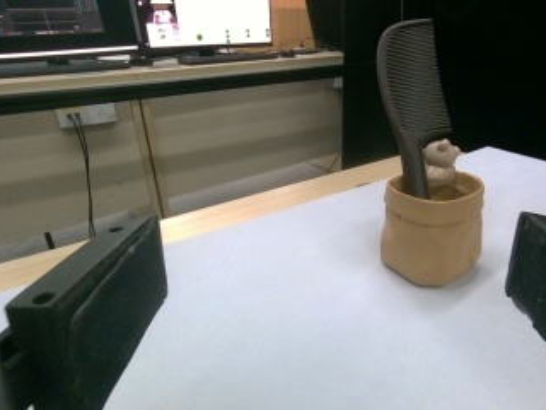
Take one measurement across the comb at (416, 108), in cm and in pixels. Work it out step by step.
Physical size ≈ 5.0 cm
Opposite edges: (387, 114), (444, 103)
Apparent size = sqrt((444 - 387)^2 + (114 - 103)^2) = 58 px
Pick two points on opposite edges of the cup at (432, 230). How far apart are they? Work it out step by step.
Physical size ≈ 8.7 cm
Opposite edges: (432, 187), (432, 286)
Apparent size = 286 - 187 = 99 px
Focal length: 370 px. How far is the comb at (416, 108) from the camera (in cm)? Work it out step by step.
Depth = focal length * physical size / apparent size = 370 * 5.0 / 58 = 31.9 cm
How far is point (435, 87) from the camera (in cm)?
31.4
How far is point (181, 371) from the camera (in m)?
0.231
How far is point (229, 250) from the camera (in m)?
0.355
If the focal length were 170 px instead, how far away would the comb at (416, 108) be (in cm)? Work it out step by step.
Depth = focal length * physical size / apparent size = 170 * 5.0 / 58 = 14.7 cm
